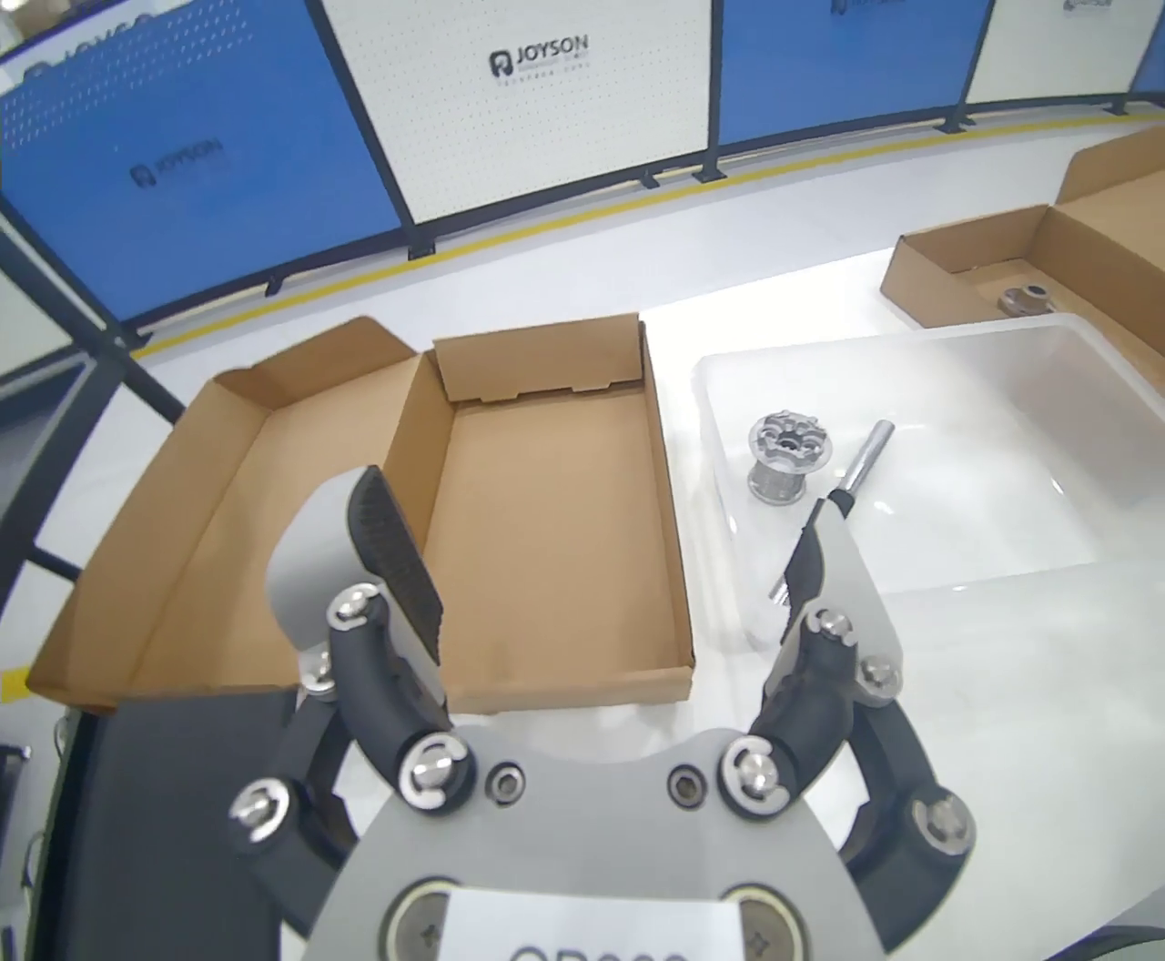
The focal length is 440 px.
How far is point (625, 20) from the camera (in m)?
1.350
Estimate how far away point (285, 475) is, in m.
0.394
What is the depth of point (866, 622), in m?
0.086
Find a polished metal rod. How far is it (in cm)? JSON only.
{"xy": [865, 455], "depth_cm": 34.5}
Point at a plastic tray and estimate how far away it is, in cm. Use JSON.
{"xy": [1003, 473], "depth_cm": 32.8}
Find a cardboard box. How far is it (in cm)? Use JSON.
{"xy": [538, 359], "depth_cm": 41.8}
